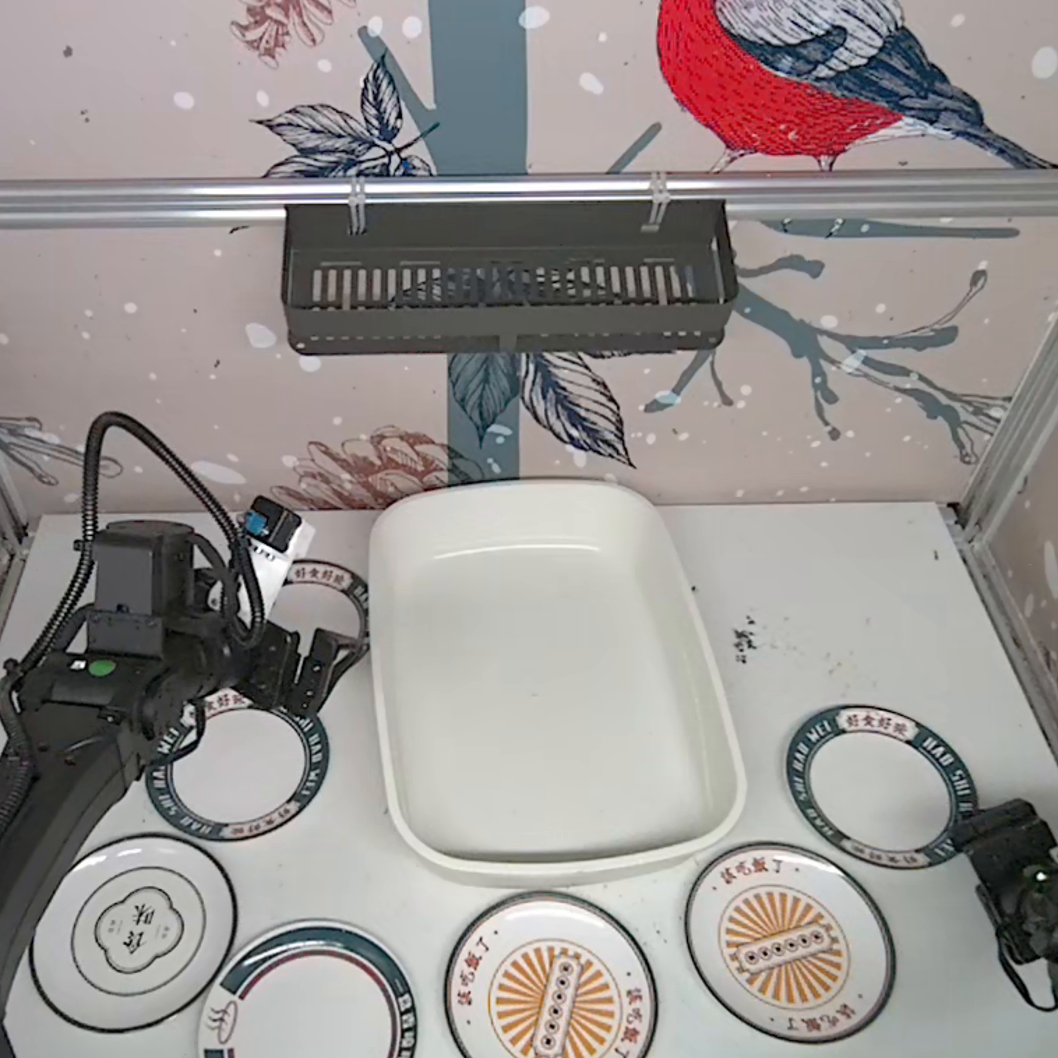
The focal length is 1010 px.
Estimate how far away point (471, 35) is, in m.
0.87
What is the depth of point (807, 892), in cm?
92.3
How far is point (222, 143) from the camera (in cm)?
93.0
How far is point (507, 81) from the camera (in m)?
0.91
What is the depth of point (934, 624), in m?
1.14
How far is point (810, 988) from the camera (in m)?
0.87
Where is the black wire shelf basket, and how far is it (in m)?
(362, 278), 0.956 m
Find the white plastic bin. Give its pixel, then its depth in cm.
(552, 698), 105.9 cm
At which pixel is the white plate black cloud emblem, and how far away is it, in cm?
(131, 933), 90.5 cm
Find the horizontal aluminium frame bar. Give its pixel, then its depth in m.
(1051, 193), 0.949 m
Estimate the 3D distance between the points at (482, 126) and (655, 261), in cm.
20.2
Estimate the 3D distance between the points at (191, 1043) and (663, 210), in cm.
83.2
